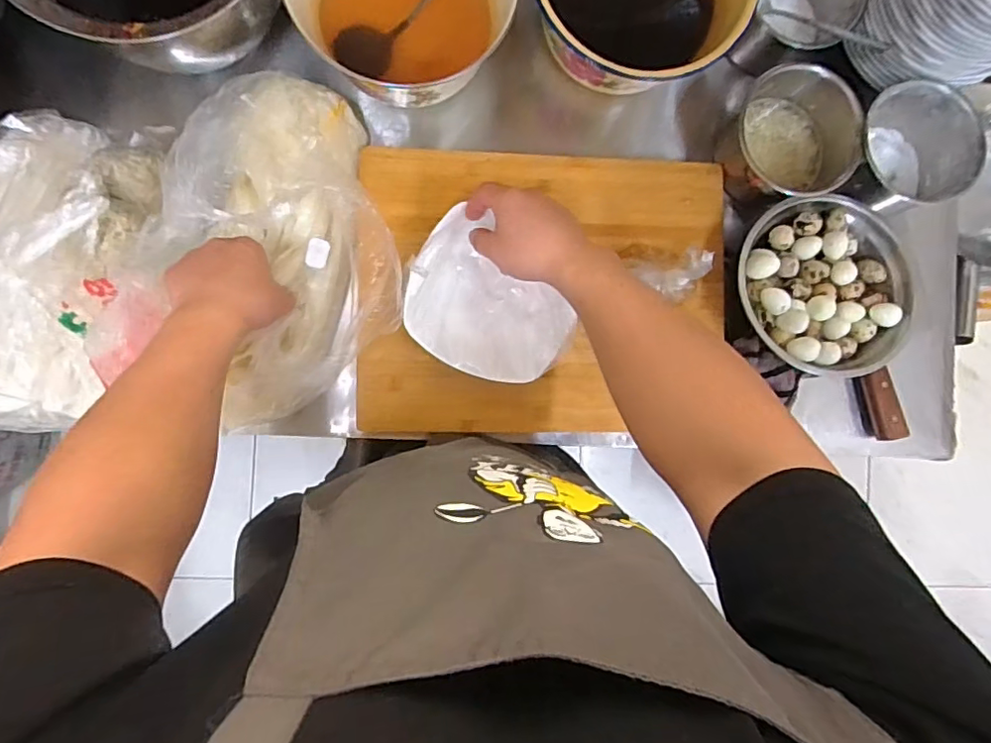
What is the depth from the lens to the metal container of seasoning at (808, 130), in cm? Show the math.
Edges: (801, 63), (801, 195)
Real size across the view ≈ 13.9 cm
Apparent size = 195 - 63 = 132 px
Focal length ≈ 550 px
Depth = focal length · real size / apparent size = 550 · 13.9 / 132 = 57.9 cm
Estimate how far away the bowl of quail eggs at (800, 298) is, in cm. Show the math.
Edges: (828, 194), (828, 375)
Real size across the view ≈ 19.5 cm
Apparent size = 375 - 194 = 181 px
Depth = focal length · real size / apparent size = 550 · 19.5 / 181 = 59.3 cm
